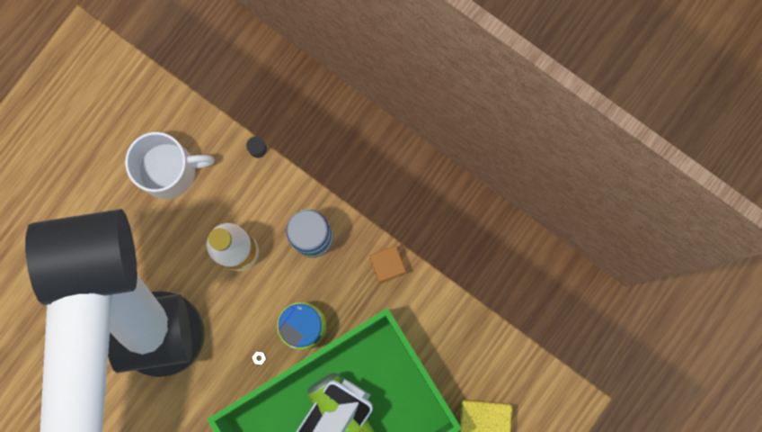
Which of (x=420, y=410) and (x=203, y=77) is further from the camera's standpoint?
(x=203, y=77)

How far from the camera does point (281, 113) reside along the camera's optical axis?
107.88 inches

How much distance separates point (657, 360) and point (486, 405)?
0.901 metres

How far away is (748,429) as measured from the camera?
8.757 feet

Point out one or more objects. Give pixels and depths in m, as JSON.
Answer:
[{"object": "jar", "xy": [301, 326], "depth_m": 1.839}, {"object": "cube", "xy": [387, 264], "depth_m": 1.906}]

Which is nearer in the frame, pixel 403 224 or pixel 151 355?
pixel 151 355

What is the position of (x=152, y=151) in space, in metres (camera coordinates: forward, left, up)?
(1.964, 0.351, 0.099)

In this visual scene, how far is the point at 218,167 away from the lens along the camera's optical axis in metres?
1.965

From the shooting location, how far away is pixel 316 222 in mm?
1815

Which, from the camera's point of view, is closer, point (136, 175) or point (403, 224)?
point (136, 175)

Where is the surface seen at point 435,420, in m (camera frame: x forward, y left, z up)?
(1.923, -0.082, -0.307)

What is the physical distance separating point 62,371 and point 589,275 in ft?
4.783

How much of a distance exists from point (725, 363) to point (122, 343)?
1.436 m

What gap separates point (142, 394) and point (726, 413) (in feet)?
4.326

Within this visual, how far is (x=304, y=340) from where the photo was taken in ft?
6.026

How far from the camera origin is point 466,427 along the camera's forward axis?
6.190ft

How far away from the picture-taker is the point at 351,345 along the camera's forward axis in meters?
1.934

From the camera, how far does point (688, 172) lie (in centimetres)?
161.3
